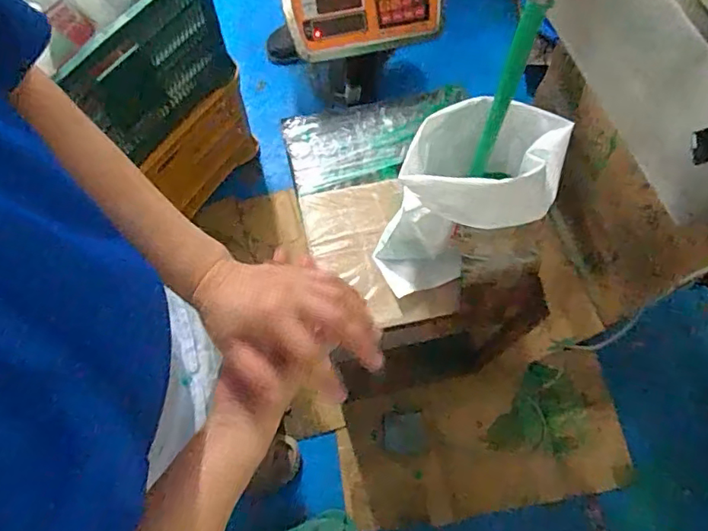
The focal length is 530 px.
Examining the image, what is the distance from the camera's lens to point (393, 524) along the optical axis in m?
1.112

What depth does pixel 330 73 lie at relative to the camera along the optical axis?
5.018 ft

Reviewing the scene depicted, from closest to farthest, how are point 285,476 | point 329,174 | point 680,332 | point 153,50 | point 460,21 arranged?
point 329,174 < point 153,50 < point 285,476 < point 680,332 < point 460,21

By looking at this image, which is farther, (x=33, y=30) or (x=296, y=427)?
(x=296, y=427)

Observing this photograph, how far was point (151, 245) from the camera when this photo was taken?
0.390m

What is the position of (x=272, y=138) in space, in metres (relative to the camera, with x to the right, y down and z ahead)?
(-0.223, -0.348, 1.423)

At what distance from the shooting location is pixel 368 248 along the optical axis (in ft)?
2.523

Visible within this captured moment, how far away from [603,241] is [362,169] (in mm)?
469

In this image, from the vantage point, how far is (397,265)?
75.0 centimetres

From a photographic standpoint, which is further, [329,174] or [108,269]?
[329,174]

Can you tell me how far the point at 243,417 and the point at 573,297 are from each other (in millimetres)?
868

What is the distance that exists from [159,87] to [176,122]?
0.101 metres

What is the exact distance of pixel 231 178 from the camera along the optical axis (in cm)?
140.3

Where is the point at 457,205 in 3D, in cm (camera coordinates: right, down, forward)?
(11.1, -6.5, 56.9)

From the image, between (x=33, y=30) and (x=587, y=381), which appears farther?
(x=587, y=381)

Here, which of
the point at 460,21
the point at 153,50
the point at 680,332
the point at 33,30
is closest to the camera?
the point at 33,30

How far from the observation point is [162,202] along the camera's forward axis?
1.332 ft

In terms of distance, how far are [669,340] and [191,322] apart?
1.134 metres

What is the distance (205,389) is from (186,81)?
2.318ft

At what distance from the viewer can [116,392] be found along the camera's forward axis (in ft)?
1.016

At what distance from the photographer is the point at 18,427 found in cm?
23.2

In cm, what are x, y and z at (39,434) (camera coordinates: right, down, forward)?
(-14.4, 7.7, 24.4)

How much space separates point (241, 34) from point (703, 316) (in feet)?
4.622
